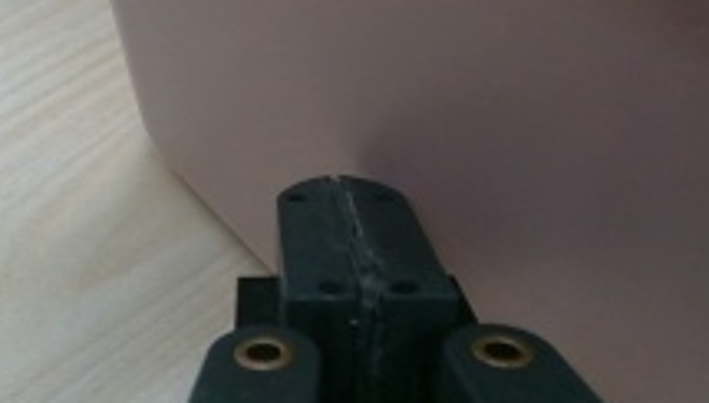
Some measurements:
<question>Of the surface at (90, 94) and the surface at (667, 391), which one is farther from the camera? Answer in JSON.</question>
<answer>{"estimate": "surface at (90, 94)"}</answer>
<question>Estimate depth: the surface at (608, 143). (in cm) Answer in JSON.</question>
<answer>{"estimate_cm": 6.8}</answer>
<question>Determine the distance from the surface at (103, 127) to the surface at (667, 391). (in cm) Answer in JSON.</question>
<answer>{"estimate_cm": 15.4}</answer>
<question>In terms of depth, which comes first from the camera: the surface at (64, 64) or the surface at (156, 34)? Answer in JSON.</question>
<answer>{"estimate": "surface at (156, 34)"}</answer>
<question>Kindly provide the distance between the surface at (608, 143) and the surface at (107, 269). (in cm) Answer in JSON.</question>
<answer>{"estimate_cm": 13.0}</answer>
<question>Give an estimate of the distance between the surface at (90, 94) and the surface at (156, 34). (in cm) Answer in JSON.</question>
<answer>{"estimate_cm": 7.1}</answer>
